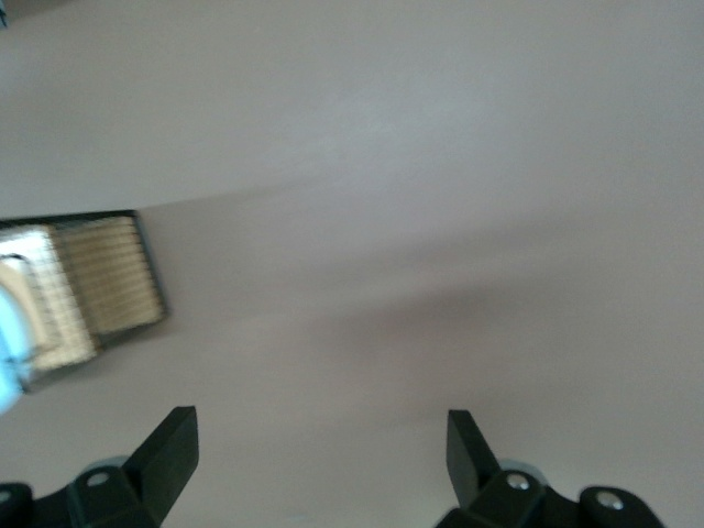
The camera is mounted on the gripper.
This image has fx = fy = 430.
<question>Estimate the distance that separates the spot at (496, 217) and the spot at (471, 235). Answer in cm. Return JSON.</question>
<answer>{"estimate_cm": 3.9}</answer>
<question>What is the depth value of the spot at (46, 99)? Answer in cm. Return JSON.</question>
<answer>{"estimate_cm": 57.7}</answer>
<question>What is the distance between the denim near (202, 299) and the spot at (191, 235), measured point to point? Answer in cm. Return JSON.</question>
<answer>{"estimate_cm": null}</answer>
